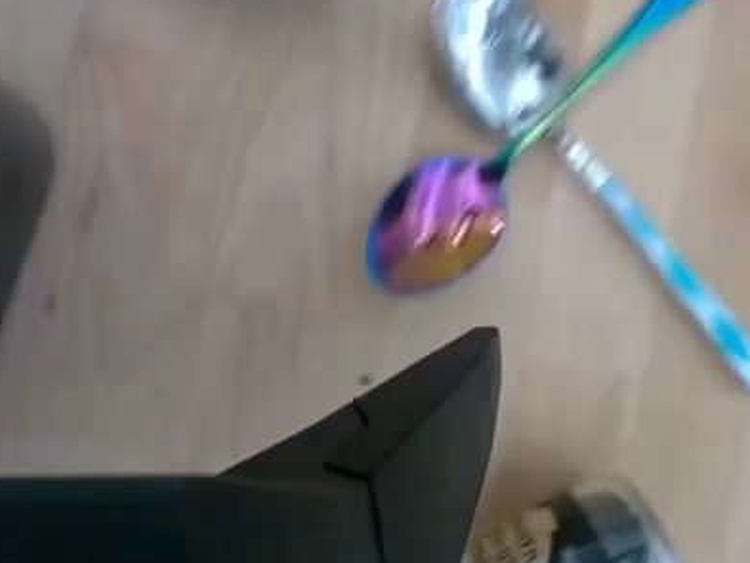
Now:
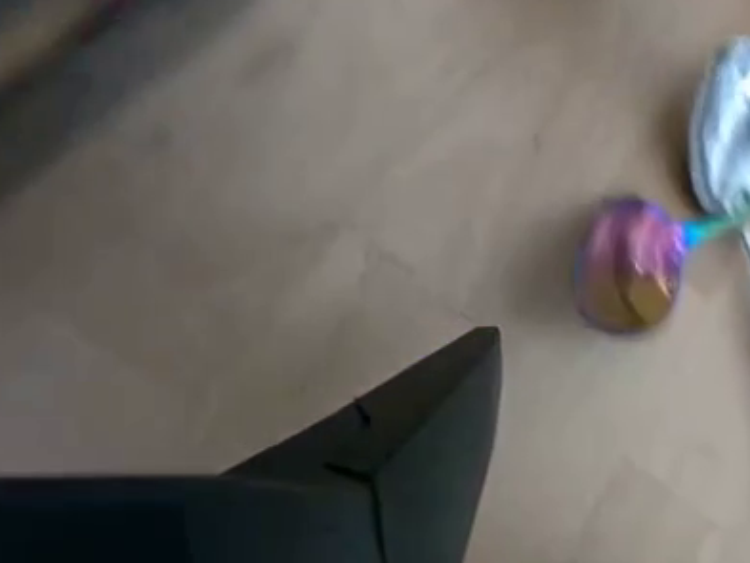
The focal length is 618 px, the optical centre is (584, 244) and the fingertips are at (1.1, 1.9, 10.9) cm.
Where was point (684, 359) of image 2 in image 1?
[544, 264]
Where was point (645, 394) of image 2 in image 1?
[514, 305]
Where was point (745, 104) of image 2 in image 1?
[483, 35]
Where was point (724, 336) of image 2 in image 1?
[578, 226]
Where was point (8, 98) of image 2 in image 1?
out of view
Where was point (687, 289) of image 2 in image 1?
[518, 206]
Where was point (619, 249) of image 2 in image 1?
[425, 218]
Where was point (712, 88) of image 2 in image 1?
[446, 39]
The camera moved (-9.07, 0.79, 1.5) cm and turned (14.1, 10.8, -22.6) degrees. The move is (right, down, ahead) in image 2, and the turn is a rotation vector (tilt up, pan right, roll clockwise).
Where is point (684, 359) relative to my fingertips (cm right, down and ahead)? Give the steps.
In image 1: (544, 264)
Lens distortion: small
Without the rotation = (544, 264) rotated by (-14.1, -10.8, 22.6) degrees = (387, 378)
Shift in x = 387 - 684 = -297 px
Pixels from centre = 387 - 584 = -197 px
Depth = (focal length * move right - pixels from centre * move ahead) / shift = (618 * (-9.07) - (-197) * 1.5) / (-297) = (-5605.26 - (-295.5)) / (-297) = -5309.76 / (-297) = 17.9 cm
Right of the camera = (x - centre x) * depth / focal length = (684 - 584) * 17.9 / 618 = 2.9 cm
Down from the camera = (y - centre y) * depth / focal length = (359 - 244) * 17.9 / 618 = 3.3 cm
From the fingertips = (right, down, depth) - fingertips = (2.9, 3.3, 17.9) - (1.1, 1.9, 10.9) = (1.8, 1.4, 7.0) cm
Between the fingers? no
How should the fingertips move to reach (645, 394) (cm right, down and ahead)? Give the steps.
In image 1: (514, 305)
Lens distortion: small
Without the rotation = (514, 305) rotated by (-14.1, -10.8, 22.6) degrees = (336, 408)
Shift in x = 336 - 645 = -309 px
Pixels from centre = 336 - 584 = -248 px
Depth = (focal length * move right - pixels from centre * move ahead) / shift = (618 * (-9.07) - (-248) * 1.5) / (-309) = (-5605.26 - (-372)) / (-309) = -5233.26 / (-309) = 16.9 cm
Right of the camera = (x - centre x) * depth / focal length = (645 - 584) * 16.9 / 618 = 1.7 cm
Down from the camera = (y - centre y) * depth / focal length = (394 - 244) * 16.9 / 618 = 4.1 cm
From the fingertips = (right, down, depth) - fingertips = (1.7, 4.1, 16.9) - (1.1, 1.9, 10.9) = (0.6, 2.2, 6.0) cm
Between the fingers? no
